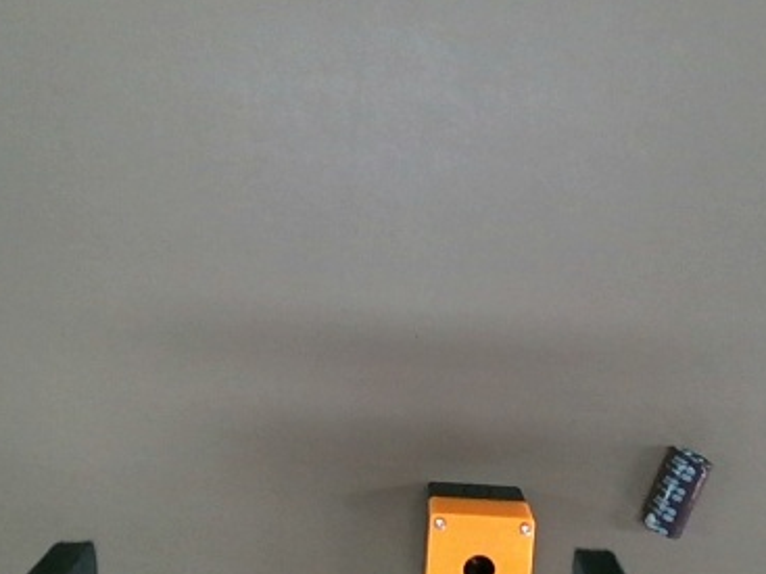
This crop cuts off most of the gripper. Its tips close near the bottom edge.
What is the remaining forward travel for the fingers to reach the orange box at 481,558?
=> 38.6 centimeters
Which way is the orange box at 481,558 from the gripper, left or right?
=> right
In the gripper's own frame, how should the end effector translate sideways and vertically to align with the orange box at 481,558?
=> right: 7.5 centimeters, down: 18.7 centimeters
